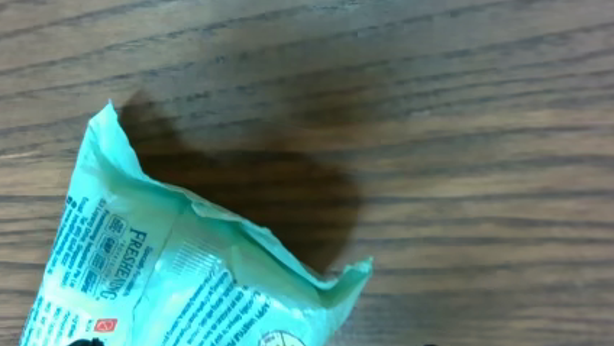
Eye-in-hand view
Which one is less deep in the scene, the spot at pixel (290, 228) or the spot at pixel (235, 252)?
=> spot at pixel (235, 252)
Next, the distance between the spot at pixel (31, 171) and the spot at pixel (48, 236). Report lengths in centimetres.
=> 2.0
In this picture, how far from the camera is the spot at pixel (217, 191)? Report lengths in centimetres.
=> 13.2
